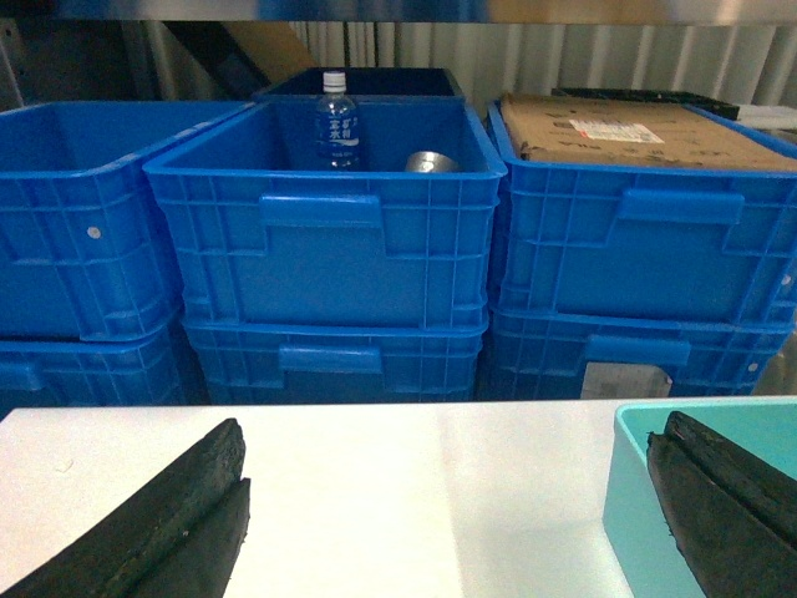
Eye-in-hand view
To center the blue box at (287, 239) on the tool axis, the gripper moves 0.117 m to the left and 0.106 m down.
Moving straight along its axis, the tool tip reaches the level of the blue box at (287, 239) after 0.352 m.
